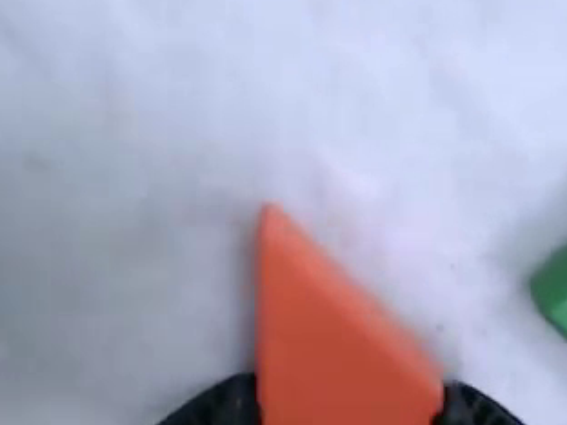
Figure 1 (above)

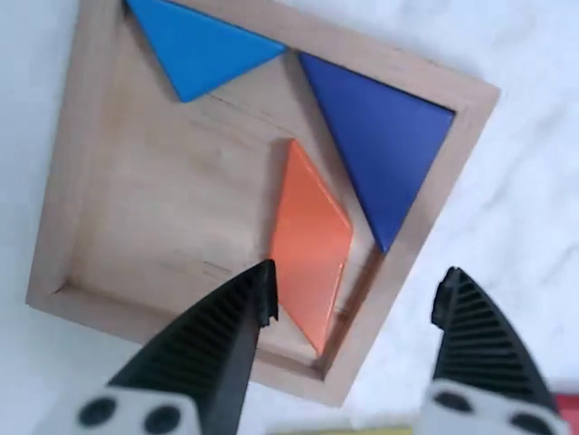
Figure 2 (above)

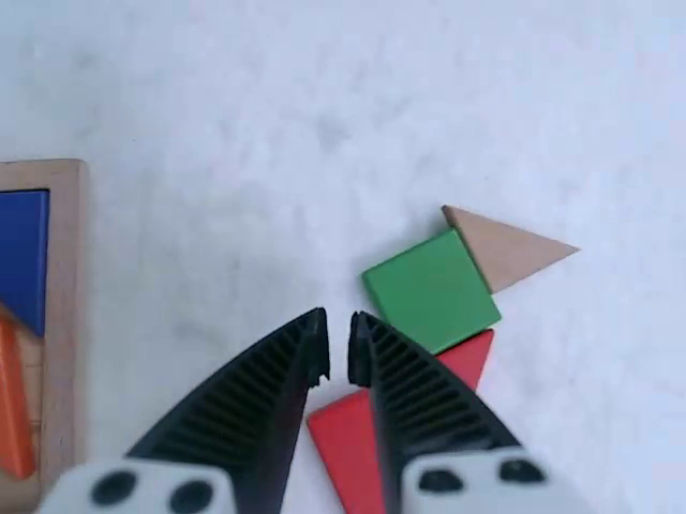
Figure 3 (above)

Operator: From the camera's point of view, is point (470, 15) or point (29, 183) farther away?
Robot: Point (470, 15).
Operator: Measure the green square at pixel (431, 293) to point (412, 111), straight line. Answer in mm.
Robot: About 65 mm.
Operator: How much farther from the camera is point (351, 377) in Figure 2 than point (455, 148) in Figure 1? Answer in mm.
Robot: 48 mm.
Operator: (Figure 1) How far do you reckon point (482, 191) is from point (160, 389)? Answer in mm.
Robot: About 51 mm.
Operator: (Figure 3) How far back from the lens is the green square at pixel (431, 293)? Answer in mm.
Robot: About 159 mm.
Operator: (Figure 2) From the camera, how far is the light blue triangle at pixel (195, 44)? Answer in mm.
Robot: About 110 mm.
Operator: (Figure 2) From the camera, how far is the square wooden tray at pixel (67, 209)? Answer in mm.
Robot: About 130 mm.
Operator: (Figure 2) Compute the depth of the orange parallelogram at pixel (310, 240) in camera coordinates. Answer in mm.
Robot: About 127 mm.
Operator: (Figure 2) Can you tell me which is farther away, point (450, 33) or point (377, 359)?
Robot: Point (377, 359).
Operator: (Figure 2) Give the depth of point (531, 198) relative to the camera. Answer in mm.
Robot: About 130 mm.
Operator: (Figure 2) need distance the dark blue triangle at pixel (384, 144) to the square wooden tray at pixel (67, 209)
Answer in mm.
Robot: About 101 mm.
